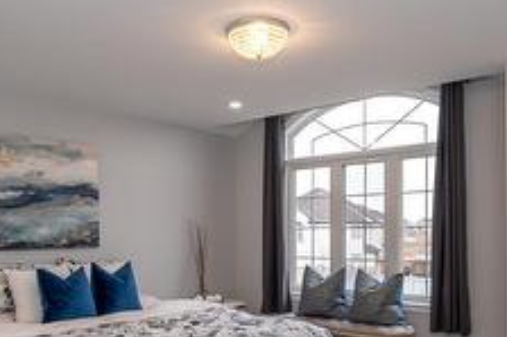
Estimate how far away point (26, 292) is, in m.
3.938
